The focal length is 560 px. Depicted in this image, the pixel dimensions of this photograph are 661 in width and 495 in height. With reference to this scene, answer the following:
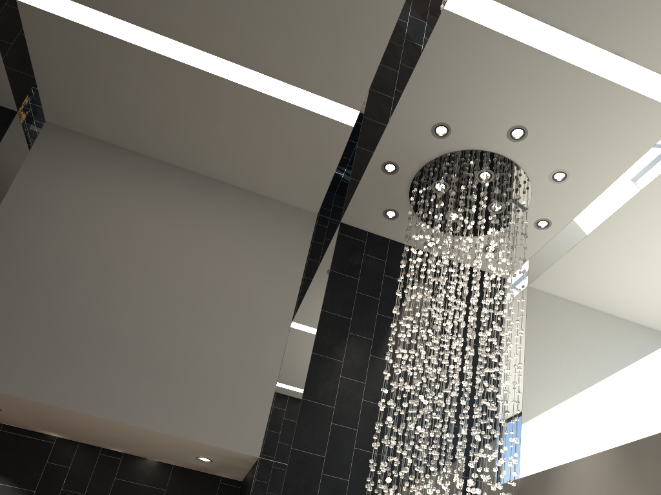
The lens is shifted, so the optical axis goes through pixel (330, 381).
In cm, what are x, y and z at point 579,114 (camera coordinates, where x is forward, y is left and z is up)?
(500, -224, 240)

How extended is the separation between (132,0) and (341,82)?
1908 millimetres

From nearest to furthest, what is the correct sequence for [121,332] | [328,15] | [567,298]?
[328,15] < [121,332] < [567,298]

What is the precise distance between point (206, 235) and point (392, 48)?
2.74 m

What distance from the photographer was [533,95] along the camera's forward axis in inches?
194

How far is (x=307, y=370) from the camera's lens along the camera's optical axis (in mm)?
6056

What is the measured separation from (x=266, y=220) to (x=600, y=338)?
4620 millimetres

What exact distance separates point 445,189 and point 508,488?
3.39m

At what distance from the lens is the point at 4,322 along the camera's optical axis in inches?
210

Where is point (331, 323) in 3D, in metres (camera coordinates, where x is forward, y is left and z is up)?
(6.35, -0.01, 0.65)

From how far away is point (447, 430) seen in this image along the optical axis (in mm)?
6279

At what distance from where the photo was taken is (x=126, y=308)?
5.74 metres

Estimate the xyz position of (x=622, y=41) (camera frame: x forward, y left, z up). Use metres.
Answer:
(4.37, -2.29, 2.67)

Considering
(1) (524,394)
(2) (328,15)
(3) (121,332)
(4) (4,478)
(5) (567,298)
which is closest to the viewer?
(2) (328,15)

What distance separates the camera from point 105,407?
5.33 m

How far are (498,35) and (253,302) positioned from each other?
3.37 m

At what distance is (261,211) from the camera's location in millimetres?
6617

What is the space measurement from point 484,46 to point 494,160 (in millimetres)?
1214

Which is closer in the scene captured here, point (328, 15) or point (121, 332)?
point (328, 15)

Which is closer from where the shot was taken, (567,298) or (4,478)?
(4,478)

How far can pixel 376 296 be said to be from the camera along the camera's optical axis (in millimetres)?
6644

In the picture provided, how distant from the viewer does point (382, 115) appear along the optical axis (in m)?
5.38

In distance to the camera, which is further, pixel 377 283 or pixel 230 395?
pixel 377 283
